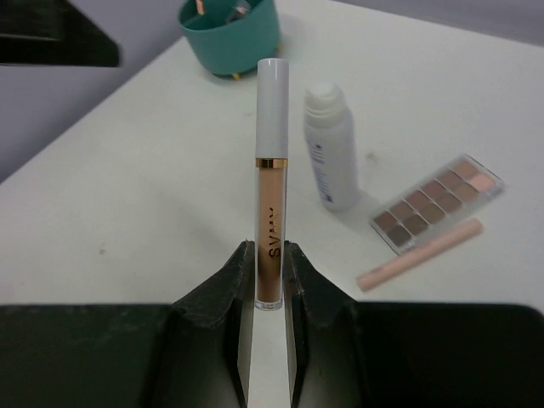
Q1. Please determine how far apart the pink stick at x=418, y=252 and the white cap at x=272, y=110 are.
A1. Close to 247 millimetres.

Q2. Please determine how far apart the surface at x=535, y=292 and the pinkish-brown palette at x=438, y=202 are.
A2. Close to 111 millimetres.

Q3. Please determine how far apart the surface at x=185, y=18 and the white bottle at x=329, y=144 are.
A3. Close to 381 millimetres.

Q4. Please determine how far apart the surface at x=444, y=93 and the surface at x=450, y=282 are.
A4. Close to 246 millimetres.

